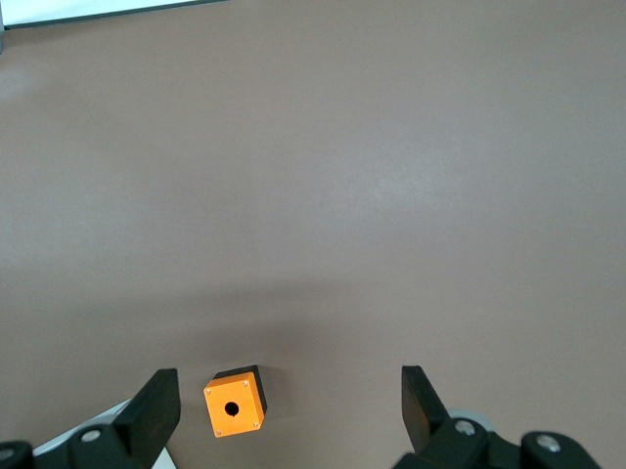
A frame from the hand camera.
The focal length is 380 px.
Relative to the camera, the spot at pixel [201, 347] sits at a depth of 24.7 inches.
From the viewpoint of this photo, the spot at pixel [589, 340] is 23.2 inches away.
Between the spot at pixel [485, 440] and the spot at pixel [164, 46], the one that lies farther from the camera is the spot at pixel [164, 46].
The z-distance from the camera to the spot at pixel [123, 134] is 24.6 inches.
